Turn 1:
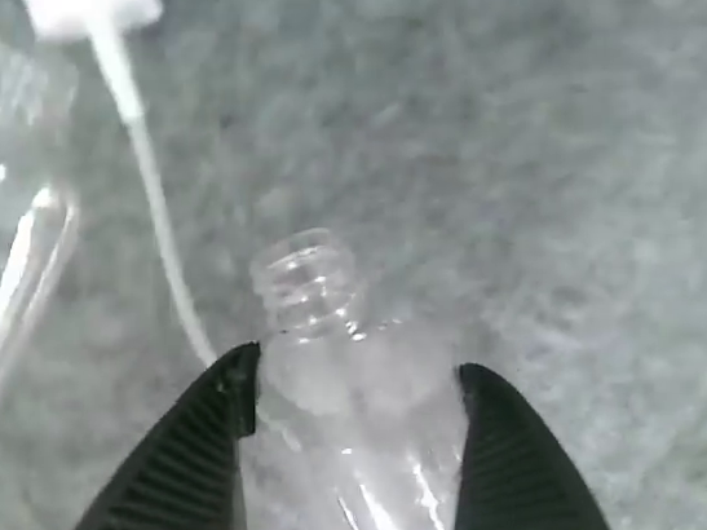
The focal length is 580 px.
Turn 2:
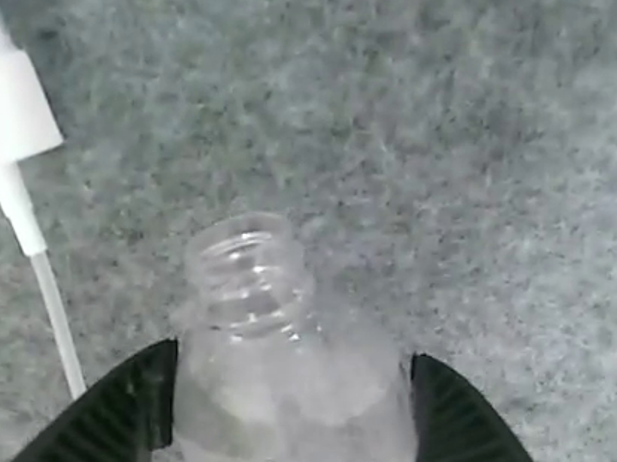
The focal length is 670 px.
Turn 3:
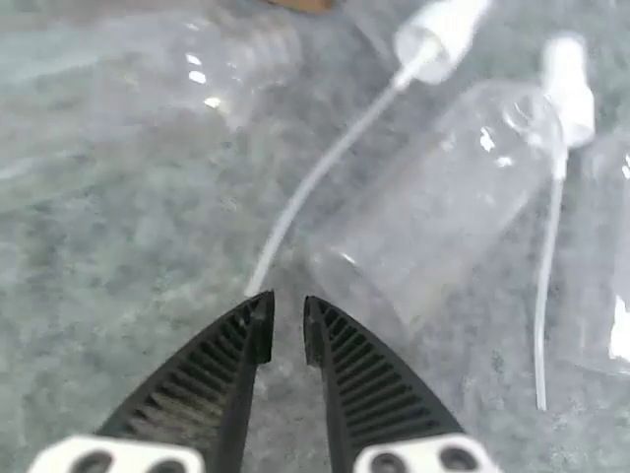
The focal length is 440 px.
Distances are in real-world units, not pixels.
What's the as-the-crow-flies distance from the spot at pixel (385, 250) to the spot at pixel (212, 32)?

About 9.6 centimetres

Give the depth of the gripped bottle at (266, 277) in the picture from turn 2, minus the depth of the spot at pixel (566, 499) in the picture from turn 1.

4.3 centimetres

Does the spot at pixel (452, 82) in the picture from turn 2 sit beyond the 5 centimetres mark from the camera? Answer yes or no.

Yes

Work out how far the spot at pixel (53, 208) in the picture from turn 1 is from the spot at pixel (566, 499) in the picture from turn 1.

About 12.7 centimetres

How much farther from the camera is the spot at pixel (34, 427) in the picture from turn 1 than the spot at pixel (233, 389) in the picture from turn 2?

3.7 centimetres

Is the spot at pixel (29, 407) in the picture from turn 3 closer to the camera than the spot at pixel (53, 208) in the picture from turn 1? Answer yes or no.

Yes

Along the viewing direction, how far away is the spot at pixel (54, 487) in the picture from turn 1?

About 16.7 centimetres

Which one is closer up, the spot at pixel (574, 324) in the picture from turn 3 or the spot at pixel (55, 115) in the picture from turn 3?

The spot at pixel (55, 115) in the picture from turn 3

